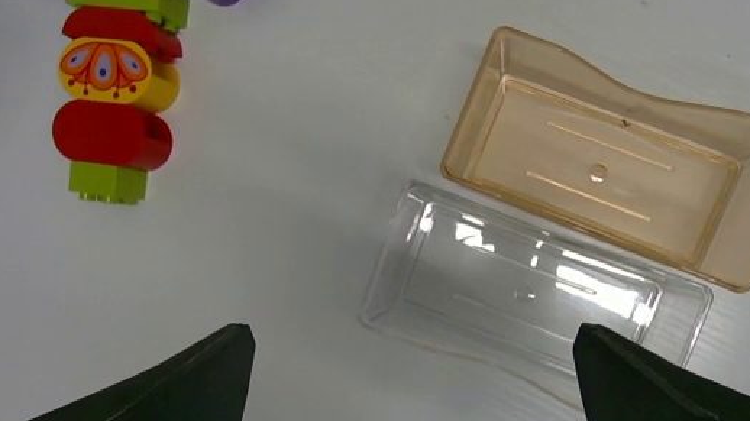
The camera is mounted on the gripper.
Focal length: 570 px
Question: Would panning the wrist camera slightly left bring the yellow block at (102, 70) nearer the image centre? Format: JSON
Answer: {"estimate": "yes"}

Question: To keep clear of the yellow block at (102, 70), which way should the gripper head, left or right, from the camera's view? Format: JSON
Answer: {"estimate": "right"}

